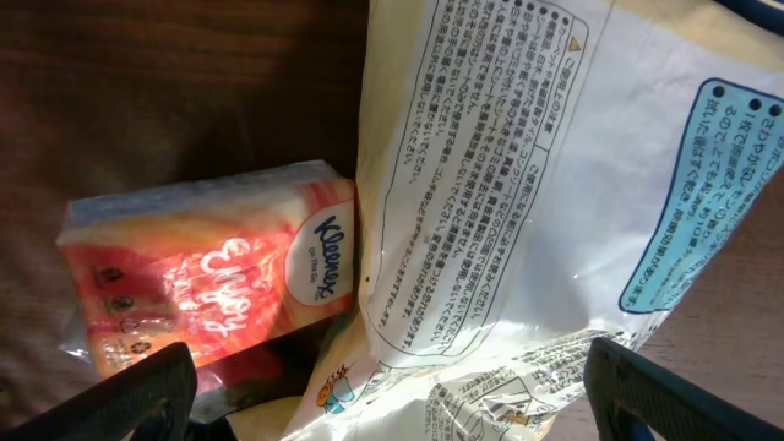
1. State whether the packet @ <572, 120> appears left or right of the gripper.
Right
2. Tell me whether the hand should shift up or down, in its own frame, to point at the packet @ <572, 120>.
Up
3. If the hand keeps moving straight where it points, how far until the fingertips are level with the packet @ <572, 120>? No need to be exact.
2 cm
